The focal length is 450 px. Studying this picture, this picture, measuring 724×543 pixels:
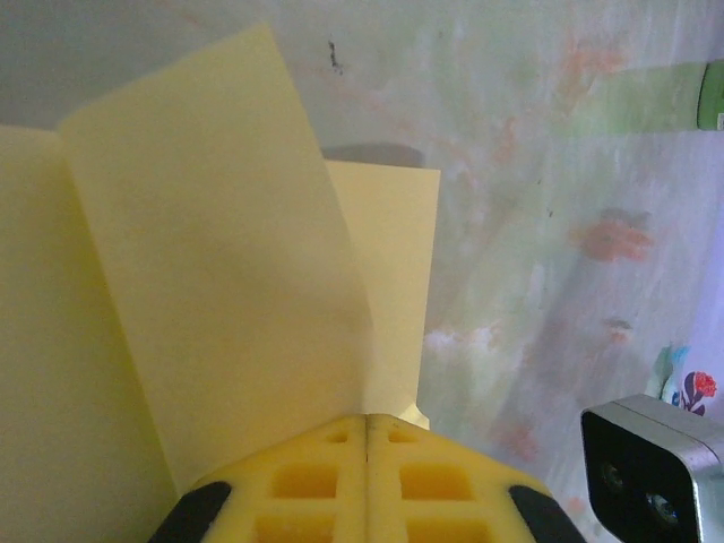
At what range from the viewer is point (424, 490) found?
7.3cm

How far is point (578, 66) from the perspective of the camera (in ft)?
0.494

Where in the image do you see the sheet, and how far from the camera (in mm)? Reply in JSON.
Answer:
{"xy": [215, 249], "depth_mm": 62}

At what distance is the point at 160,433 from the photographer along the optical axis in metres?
0.063

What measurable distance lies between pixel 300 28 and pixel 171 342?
0.051 meters

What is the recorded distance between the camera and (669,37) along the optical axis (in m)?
0.229

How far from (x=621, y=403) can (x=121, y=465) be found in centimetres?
14.8

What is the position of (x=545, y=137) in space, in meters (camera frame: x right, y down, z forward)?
(0.059, -0.043, 0.141)

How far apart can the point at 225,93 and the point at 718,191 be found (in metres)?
0.618

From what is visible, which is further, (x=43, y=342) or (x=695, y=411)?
(x=695, y=411)

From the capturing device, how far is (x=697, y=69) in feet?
0.970

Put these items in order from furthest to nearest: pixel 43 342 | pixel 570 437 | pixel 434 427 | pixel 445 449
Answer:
1. pixel 570 437
2. pixel 434 427
3. pixel 445 449
4. pixel 43 342

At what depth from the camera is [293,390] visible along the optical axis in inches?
3.03

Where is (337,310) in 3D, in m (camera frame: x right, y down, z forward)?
(-0.004, 0.007, 0.081)

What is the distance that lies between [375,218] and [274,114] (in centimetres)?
3.0

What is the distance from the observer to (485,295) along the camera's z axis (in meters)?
0.129

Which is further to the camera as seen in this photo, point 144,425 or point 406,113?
point 406,113

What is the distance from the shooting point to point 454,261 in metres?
0.114
